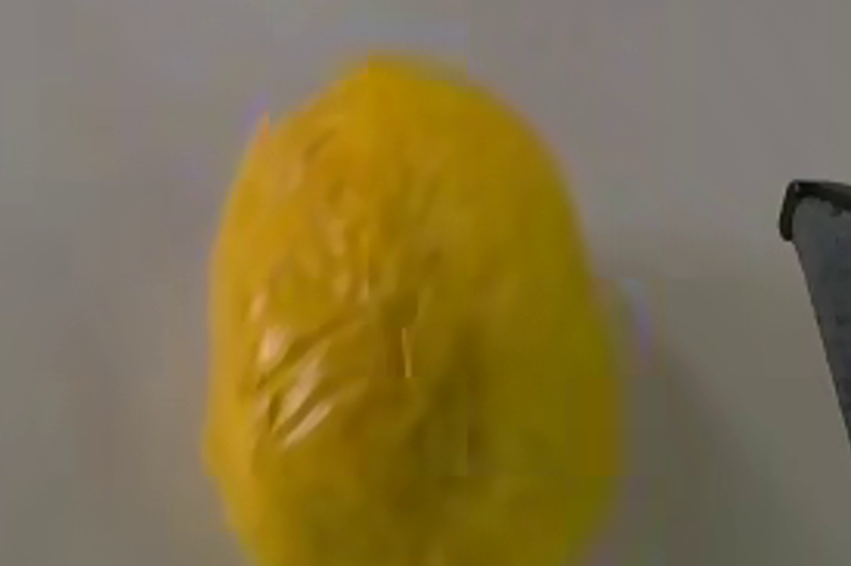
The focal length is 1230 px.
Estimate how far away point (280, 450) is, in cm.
13.0
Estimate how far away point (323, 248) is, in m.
0.138
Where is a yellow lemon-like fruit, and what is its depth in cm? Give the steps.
Location: (410, 323)
Opposite edges: (211, 349), (617, 365)
Size in the image = √((617 − 211)² + (365 − 349)²) = 406 px
True size ≈ 4.7 cm
Distance from the camera = focal length × true size / size in the image = 1230 × 4.7 / 406 = 14.2 cm
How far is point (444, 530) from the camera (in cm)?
12.6
